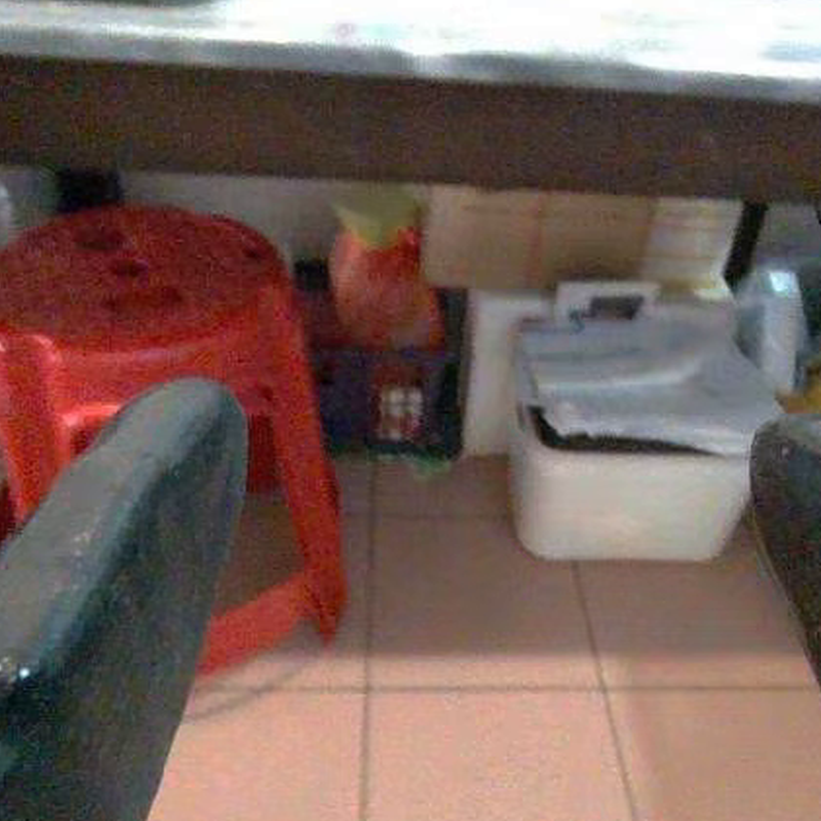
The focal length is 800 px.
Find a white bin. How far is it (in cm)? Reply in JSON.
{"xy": [586, 504], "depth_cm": 101.3}
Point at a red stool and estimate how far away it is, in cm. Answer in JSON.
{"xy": [114, 303], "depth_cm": 70.4}
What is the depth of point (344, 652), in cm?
95.6
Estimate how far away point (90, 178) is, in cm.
108.4
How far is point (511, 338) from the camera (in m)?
1.115
